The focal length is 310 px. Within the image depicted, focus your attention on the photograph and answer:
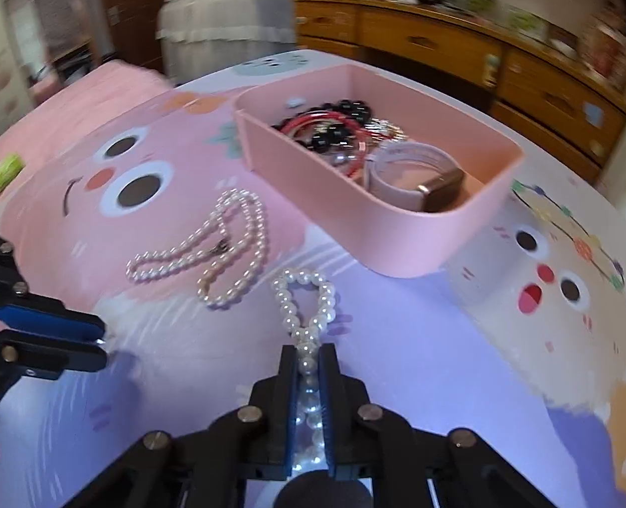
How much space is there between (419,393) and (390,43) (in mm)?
970

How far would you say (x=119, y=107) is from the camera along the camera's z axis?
0.690m

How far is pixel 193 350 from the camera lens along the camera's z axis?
13.0 centimetres

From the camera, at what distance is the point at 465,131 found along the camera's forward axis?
18.7 cm

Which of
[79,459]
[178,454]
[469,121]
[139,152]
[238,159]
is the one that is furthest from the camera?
[139,152]

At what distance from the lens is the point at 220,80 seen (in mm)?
362

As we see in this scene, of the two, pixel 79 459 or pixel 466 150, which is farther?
pixel 466 150

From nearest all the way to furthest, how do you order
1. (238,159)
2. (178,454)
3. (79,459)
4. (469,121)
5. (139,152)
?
1. (178,454)
2. (79,459)
3. (469,121)
4. (238,159)
5. (139,152)

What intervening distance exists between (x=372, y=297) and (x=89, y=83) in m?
1.802

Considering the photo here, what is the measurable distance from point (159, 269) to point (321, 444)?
125 millimetres

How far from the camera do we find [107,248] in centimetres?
17.4

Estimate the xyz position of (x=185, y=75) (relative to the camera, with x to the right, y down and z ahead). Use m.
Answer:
(-0.832, -1.208, 1.658)

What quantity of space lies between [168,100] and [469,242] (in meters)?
0.384

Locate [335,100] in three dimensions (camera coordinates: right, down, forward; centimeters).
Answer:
(2.1, -14.1, 25.5)

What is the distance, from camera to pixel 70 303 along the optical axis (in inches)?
5.81

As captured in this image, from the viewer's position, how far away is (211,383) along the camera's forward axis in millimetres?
120

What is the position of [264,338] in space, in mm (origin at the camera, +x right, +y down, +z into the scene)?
(-22, 38, 134)

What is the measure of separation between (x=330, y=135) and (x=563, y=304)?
0.617ft

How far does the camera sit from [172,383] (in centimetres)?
12.0

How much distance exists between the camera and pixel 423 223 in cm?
11.8

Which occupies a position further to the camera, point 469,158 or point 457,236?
point 469,158

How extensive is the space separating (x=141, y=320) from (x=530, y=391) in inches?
7.90

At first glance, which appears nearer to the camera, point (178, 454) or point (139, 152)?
point (178, 454)
